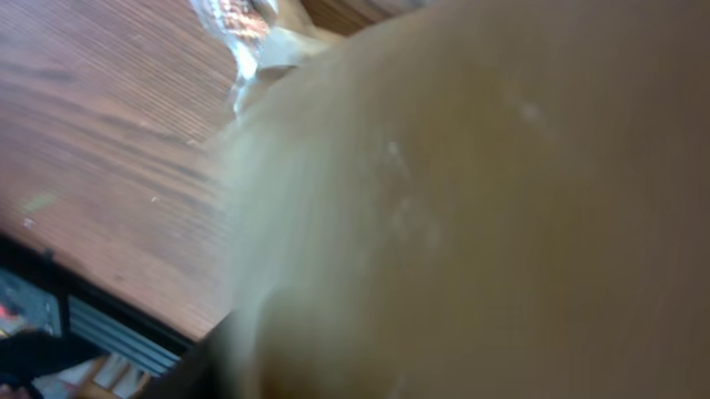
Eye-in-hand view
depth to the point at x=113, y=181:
26.1cm
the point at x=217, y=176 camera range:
22.7cm
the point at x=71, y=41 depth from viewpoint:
20.9cm
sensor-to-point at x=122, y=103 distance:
22.2cm
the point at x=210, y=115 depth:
20.6cm
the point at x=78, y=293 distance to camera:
33.1cm
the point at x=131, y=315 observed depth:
33.7cm
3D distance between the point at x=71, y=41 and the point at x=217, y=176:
11.3cm
